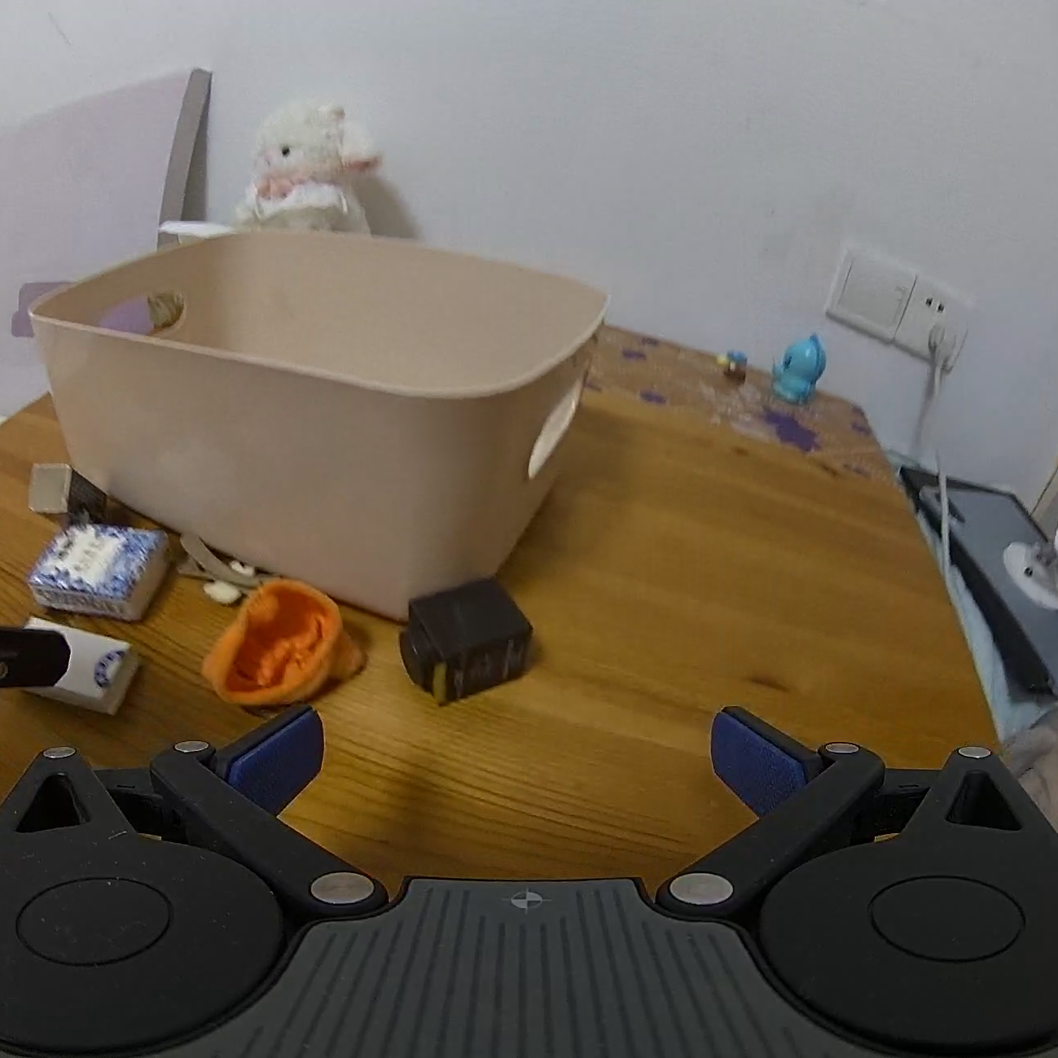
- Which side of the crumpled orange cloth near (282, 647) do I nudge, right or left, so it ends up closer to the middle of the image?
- Left
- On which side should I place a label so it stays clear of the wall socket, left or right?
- Left
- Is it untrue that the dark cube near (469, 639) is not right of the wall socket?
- No
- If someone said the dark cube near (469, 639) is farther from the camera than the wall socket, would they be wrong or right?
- Wrong
